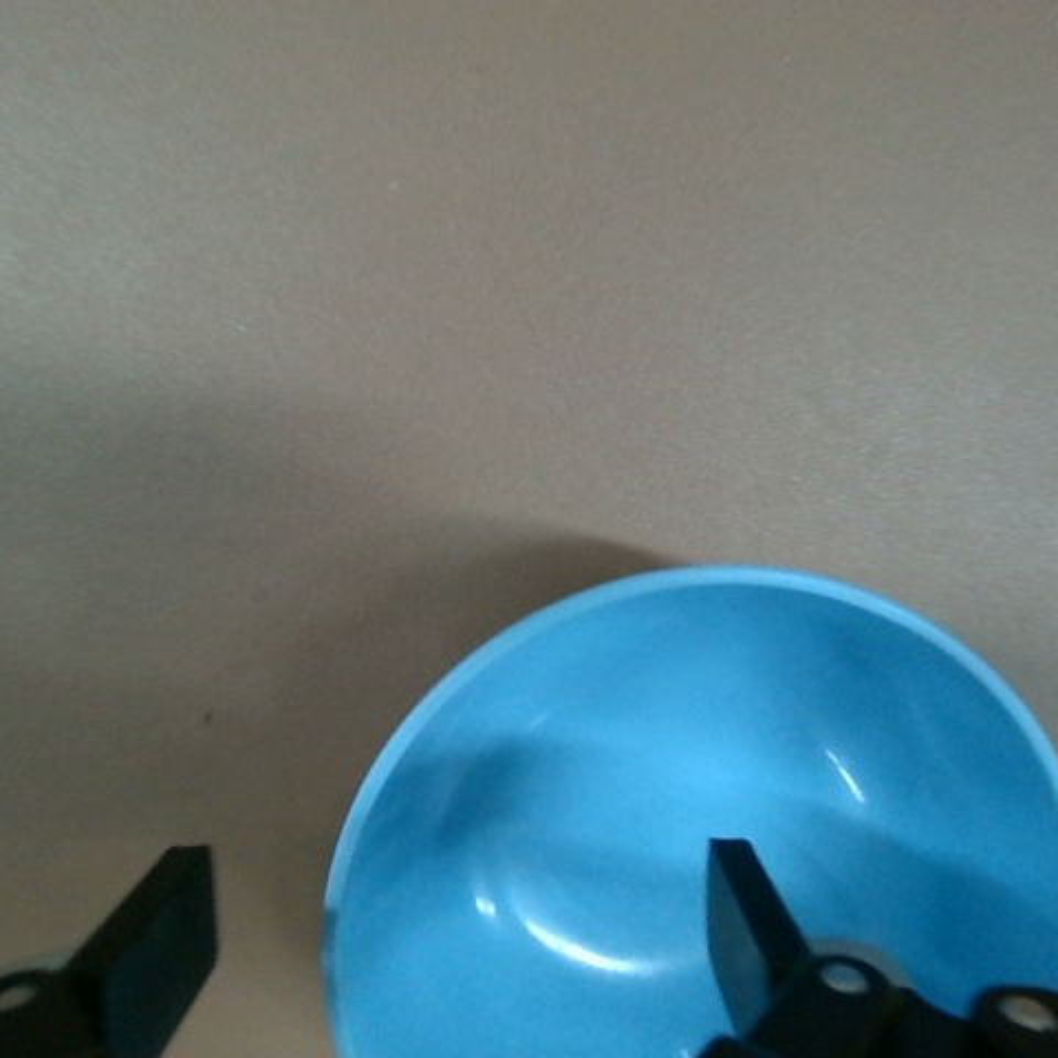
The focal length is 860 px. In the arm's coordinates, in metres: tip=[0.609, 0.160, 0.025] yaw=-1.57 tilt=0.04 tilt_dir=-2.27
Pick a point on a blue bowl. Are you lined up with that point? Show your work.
Blue bowl: pixel (519, 891)
Where the gripper would land: (467, 813)
Gap right in the image ≈ 0.011 m
Gap up in the image ≈ -0.019 m
Image right, in the arm's axes = (cos(yaw), sin(yaw)) = (cos(-1.57), sin(-1.57)) = (0.001, -1.000)
Image up, in the arm's axes = (-sin(yaw), cos(yaw)) = (1.000, 0.001)
Move = gap right × image right + gap up × image up = 0.011 × (0.001, -1.000) + (-0.019) × (1.000, 0.001) = (-0.019, -0.011) m
New position = tip + move = (0.609, 0.160) + (-0.019, -0.011) = (0.590, 0.149) m
Distance to move = √((-0.019)² + (-0.011)²) = 0.022 m
Lined up (within 0.02 m)? 0.022 ≥ 0.02, so no
